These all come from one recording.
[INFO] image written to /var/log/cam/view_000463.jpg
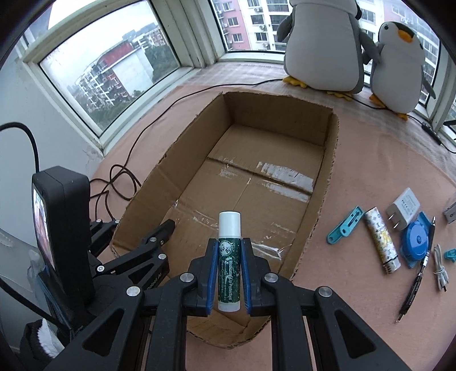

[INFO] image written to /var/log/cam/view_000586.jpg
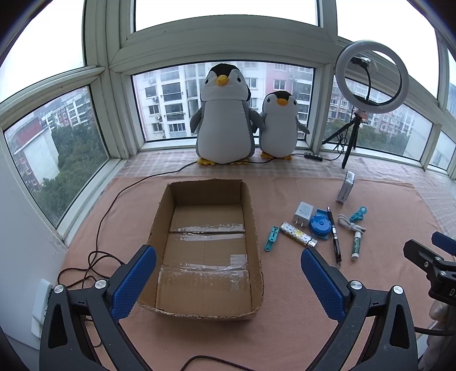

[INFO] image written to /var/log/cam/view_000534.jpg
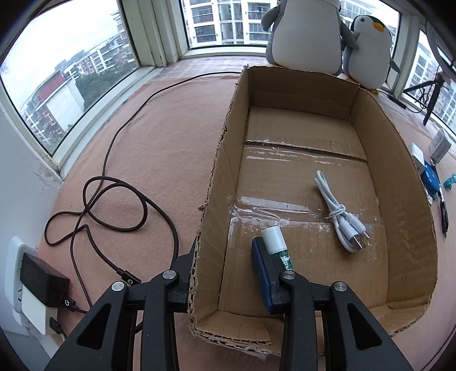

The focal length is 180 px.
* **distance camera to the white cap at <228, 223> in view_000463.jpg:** 12 centimetres
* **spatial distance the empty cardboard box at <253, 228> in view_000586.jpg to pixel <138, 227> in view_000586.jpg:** 26 centimetres
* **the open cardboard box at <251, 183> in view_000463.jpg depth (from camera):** 22 centimetres
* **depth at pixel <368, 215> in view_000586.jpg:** 36 centimetres
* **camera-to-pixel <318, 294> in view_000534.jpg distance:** 7 centimetres
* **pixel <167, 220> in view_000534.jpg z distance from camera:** 15 centimetres
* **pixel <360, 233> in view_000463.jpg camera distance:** 16 centimetres
